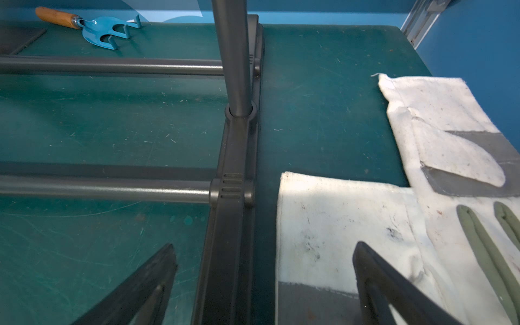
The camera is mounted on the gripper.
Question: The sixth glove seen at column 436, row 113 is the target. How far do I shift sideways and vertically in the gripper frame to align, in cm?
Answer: You'd move 21.9 cm right and 2.7 cm up.

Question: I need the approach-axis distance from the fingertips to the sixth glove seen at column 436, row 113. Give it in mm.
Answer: Approximately 163 mm.

